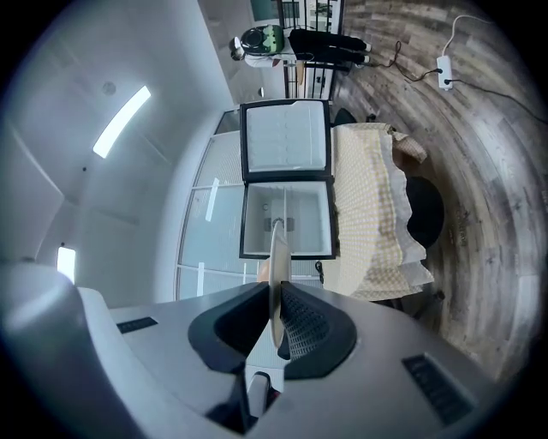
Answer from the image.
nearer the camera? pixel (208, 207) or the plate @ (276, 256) That's the plate @ (276, 256).
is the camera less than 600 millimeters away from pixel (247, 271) no
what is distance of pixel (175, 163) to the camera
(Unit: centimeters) Estimated at 198.9 centimeters.
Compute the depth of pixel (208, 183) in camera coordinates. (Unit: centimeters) That's 173.7 centimeters.
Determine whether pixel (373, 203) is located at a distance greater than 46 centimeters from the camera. no
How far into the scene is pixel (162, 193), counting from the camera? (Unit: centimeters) About 182.2 centimeters.
